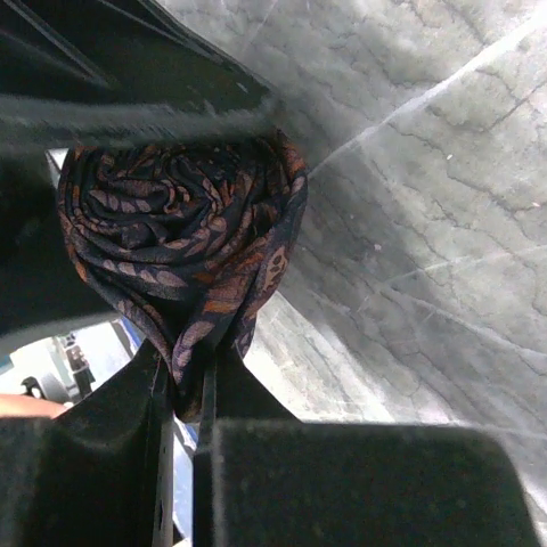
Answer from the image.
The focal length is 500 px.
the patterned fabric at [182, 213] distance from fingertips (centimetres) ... 4.7
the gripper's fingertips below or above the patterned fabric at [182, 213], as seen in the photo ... below
